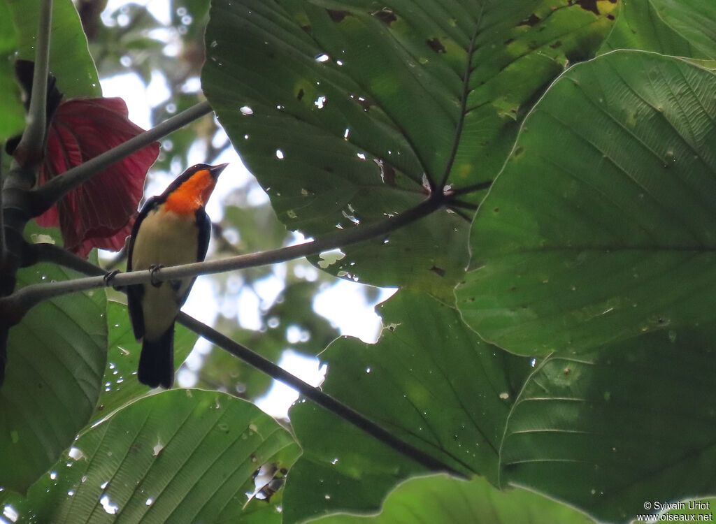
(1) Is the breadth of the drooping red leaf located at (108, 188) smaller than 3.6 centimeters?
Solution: No
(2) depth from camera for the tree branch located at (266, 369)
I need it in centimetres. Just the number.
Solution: 81.8
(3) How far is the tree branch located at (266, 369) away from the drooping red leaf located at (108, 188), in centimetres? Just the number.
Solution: 21.8
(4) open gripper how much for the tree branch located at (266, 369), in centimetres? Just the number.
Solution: 0.8
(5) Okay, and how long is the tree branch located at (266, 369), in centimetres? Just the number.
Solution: 34.7
